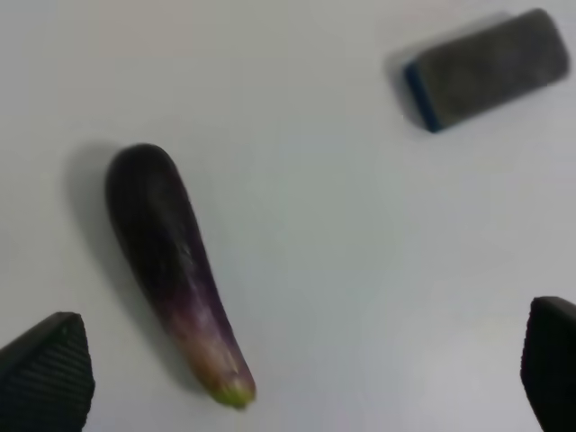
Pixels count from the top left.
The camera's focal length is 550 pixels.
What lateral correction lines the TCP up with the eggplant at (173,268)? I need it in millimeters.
Left by 62 mm.
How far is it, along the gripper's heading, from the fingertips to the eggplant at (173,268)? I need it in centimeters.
15.0 cm.
